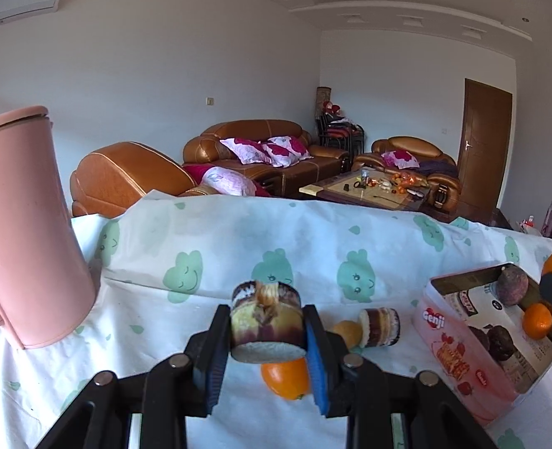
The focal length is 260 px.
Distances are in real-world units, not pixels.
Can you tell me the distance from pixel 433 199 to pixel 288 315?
3425mm

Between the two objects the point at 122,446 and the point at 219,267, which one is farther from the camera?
the point at 219,267

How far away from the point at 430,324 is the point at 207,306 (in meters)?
0.21

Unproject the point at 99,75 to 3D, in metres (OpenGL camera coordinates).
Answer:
(-1.434, 1.300, -1.483)

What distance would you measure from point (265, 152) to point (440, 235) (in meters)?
2.32

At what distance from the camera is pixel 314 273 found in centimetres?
27.2

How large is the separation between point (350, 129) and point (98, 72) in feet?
11.45

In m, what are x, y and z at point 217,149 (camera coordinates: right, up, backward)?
(-0.556, 0.726, -2.339)

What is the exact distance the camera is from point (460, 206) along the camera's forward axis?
326.0cm

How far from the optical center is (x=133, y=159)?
102.1cm

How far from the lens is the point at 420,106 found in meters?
3.39

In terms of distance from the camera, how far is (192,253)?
268mm

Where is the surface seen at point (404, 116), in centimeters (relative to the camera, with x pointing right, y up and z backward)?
(212.7, 182.8, -359.0)

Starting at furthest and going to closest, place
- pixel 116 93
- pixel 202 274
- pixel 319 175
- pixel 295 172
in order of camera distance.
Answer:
1. pixel 319 175
2. pixel 295 172
3. pixel 116 93
4. pixel 202 274

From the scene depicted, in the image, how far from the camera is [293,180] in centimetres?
242.9

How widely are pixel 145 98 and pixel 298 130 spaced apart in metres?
2.20

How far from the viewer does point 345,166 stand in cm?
349.0

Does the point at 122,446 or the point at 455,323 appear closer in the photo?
the point at 122,446

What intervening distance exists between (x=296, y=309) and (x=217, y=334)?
0.03 meters

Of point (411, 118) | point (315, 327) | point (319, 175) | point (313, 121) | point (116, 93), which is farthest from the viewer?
point (313, 121)

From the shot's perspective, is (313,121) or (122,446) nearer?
(122,446)

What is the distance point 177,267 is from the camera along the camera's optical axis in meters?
0.26

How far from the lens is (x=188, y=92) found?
2279 millimetres
